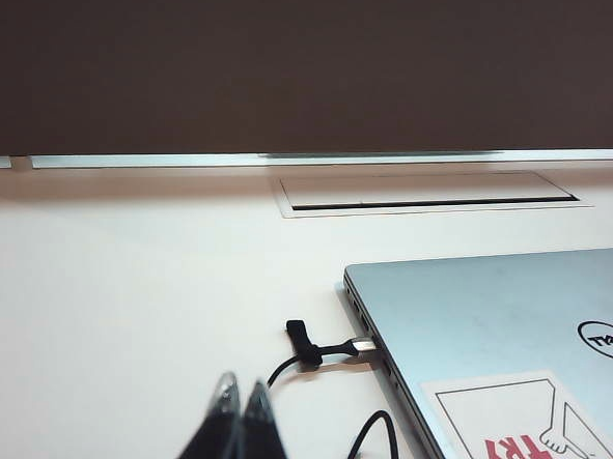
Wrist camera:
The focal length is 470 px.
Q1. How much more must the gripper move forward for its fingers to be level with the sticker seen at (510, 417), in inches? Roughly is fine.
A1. 5 in.

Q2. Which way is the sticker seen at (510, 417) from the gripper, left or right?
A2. Right.

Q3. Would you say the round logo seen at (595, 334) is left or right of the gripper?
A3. Right.

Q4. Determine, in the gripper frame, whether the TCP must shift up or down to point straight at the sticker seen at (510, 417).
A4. Down.

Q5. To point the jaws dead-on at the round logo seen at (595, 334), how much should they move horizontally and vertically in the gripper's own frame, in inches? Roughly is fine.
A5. Right 9 in, down 6 in.

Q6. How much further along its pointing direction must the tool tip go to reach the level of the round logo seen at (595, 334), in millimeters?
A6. 193 mm.

